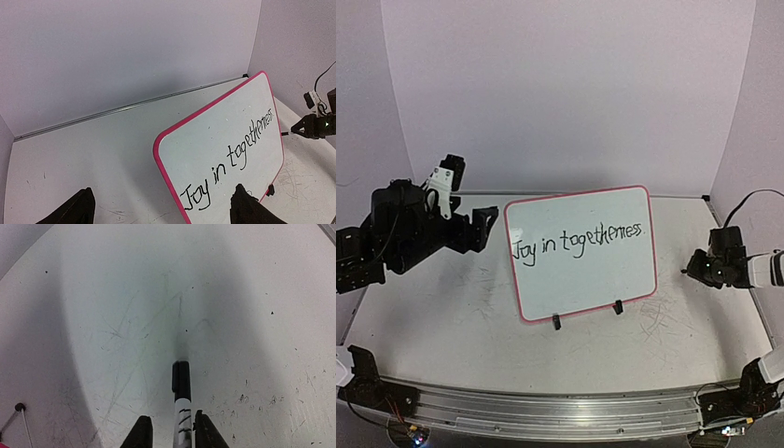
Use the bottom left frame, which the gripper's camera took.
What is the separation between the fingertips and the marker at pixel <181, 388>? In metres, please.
0.050m.

